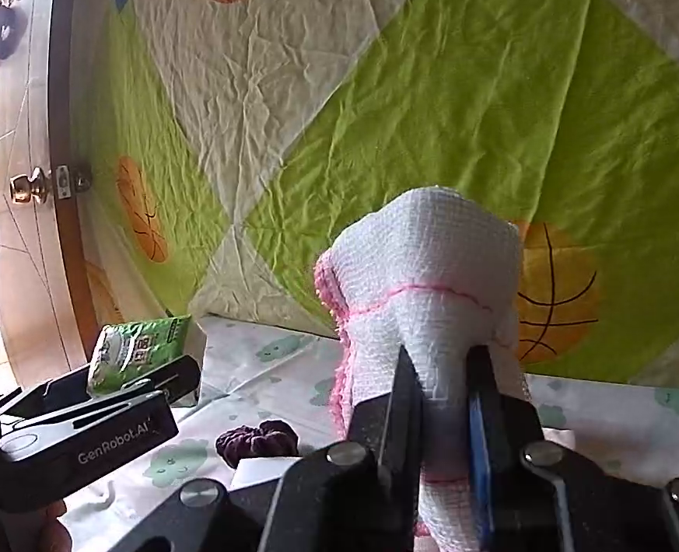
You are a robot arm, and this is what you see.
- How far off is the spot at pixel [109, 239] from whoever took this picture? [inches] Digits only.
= 32.3
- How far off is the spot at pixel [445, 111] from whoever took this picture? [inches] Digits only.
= 14.3
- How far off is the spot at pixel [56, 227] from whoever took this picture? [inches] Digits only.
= 28.8
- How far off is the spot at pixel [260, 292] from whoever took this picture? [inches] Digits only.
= 22.6
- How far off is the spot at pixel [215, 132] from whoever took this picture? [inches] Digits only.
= 20.7
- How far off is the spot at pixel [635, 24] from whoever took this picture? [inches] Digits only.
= 10.1
